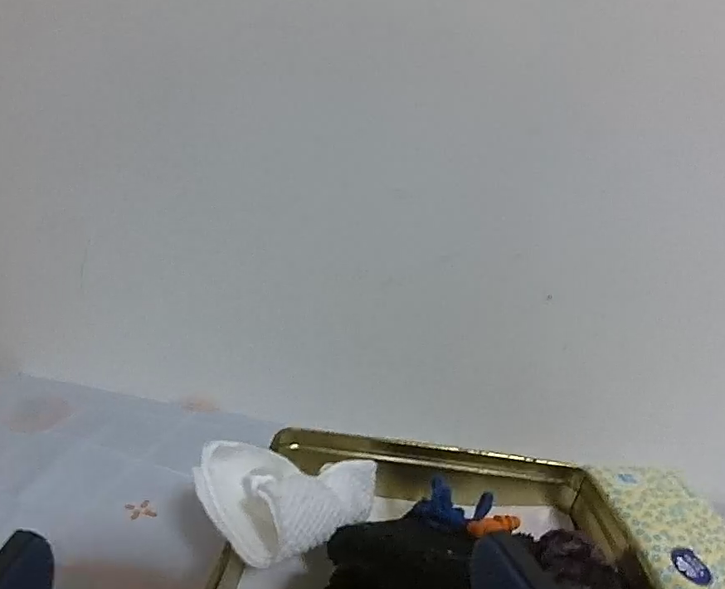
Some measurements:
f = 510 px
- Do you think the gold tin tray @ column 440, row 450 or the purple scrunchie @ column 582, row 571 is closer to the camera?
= purple scrunchie
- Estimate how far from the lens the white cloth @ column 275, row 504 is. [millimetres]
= 183
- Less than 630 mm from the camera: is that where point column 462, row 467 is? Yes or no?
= Yes
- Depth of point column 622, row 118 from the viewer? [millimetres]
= 302
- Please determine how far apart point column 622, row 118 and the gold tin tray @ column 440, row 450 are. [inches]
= 9.9
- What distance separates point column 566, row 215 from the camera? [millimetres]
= 322
